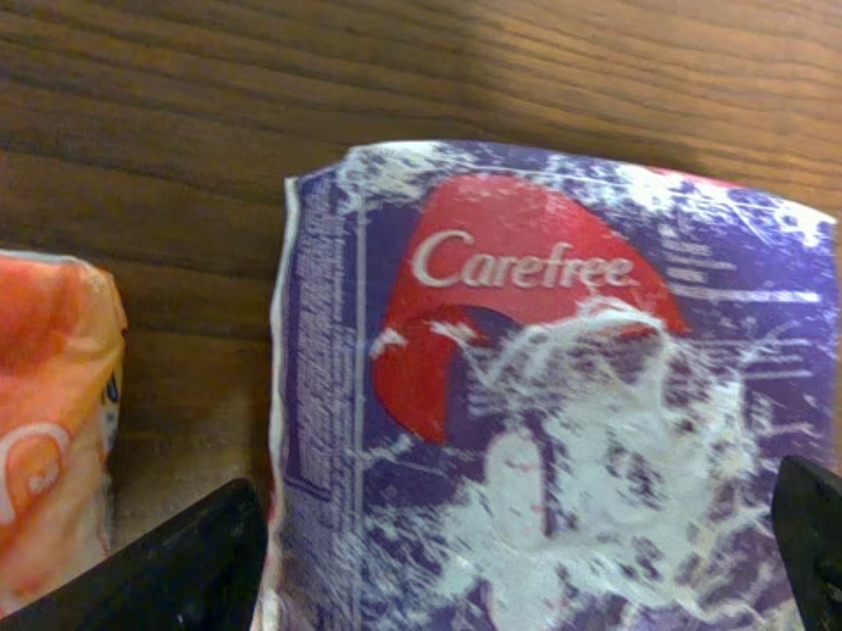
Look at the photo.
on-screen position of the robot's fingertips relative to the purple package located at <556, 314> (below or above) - below
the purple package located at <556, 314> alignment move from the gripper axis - 0.4 in to the right; 1.3 in up
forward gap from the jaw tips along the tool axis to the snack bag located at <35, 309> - 0.3 in
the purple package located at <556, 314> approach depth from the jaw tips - 0.5 in
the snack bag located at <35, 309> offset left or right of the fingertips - 2.9 in to the left
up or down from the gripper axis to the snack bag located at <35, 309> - up
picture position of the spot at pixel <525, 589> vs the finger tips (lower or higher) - lower
